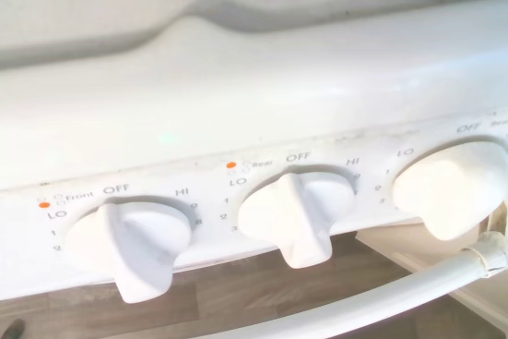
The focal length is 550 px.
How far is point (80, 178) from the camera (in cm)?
19.4
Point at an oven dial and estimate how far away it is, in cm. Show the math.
Position in the image: (132, 242)
Opposite edges: (107, 274), (159, 204)
Size in pixels = √((159 − 107)² + (274 − 204)²) = 87 px
Real size ≈ 3.2 cm
Distance = focal length × real size ÷ size in pixels = 550 × 3.2 ÷ 87 = 20.2 cm
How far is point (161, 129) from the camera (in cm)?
18.1
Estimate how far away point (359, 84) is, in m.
0.189
